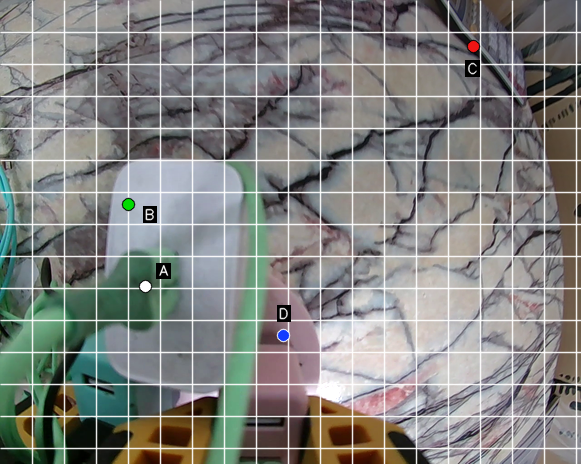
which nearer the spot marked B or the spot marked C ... spot marked B
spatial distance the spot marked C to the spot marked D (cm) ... 33.0
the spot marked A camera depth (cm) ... 5.6
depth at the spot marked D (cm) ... 10.9
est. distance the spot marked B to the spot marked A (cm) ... 2.1
